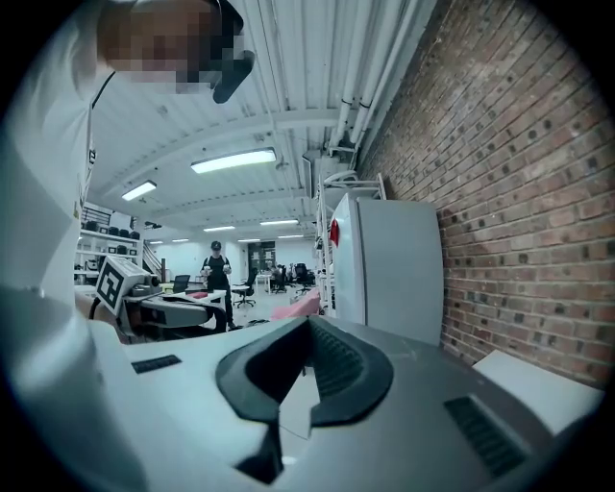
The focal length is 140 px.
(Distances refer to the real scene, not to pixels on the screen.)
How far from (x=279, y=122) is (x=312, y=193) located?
1.62 metres

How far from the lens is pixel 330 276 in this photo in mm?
1176

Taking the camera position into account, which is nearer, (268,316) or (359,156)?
(359,156)

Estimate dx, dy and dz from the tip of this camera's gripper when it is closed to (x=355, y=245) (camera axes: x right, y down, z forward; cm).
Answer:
(20.7, -5.4, 52.5)

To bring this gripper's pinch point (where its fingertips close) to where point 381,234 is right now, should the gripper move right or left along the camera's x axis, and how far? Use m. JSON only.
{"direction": "right", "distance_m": 0.346}

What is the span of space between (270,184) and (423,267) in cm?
306.3

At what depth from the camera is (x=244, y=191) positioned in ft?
10.22

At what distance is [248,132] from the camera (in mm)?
1348

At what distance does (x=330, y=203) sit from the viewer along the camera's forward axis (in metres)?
1.55

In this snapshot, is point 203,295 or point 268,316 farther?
point 268,316

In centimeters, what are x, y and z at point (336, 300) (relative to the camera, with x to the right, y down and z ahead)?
(19.8, 40.6, 103.6)

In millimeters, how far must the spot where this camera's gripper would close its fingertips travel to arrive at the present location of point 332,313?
1174

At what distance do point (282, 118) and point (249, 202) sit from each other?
2262 millimetres

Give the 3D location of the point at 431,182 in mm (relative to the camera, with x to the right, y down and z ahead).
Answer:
(772, -405, 722)

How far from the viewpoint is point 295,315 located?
130.1 centimetres

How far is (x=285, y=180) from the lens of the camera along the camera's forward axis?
2.76 m

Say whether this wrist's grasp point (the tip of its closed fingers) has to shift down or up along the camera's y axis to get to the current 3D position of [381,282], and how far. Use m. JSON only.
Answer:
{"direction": "down", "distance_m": 0.119}

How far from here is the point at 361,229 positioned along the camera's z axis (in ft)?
2.12

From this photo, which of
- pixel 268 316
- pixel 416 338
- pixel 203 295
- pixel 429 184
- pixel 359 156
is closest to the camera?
pixel 416 338

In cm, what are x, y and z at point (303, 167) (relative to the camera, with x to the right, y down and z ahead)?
(-12.7, -142.5, 246.7)

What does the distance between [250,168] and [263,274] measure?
318.2 centimetres

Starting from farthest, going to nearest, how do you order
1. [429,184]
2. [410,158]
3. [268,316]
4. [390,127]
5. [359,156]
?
1. [268,316]
2. [359,156]
3. [390,127]
4. [410,158]
5. [429,184]

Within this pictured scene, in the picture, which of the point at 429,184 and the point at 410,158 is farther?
the point at 410,158

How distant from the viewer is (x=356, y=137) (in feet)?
4.32

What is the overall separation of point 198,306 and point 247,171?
2.85 meters

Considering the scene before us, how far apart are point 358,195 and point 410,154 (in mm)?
635

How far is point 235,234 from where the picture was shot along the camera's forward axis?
171.90 inches
